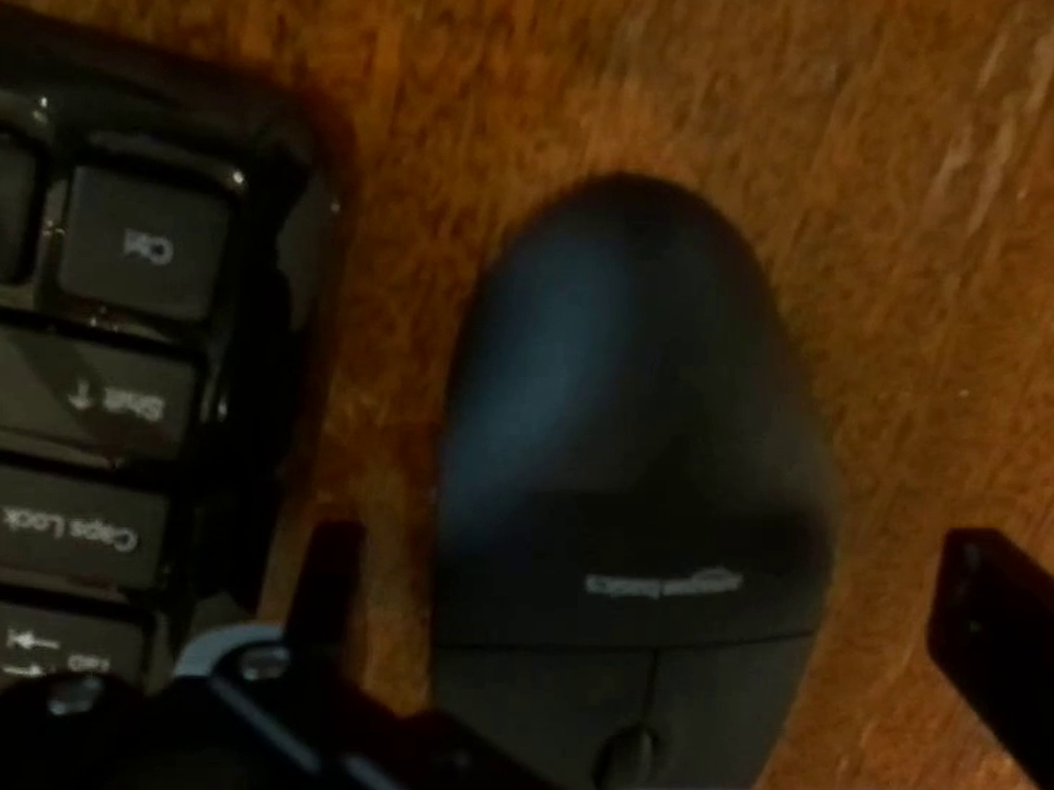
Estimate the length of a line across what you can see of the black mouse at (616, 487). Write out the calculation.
Real size ≈ 5.7 cm
Edge pixels: (440, 480), (833, 496)
Size in the image = √((833 - 440)² + (496 - 480)²) = 393 px
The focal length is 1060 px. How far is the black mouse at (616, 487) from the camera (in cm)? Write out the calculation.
Depth = focal length × real size / size in the image = 1060 × 5.7 / 393 = 15.4 cm
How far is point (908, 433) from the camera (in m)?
0.178
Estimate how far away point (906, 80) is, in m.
0.158
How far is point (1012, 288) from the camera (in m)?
0.171
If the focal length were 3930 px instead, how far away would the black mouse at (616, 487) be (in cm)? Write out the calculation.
Depth = focal length × real size / size in the image = 3930 × 5.7 / 393 = 57.0 cm
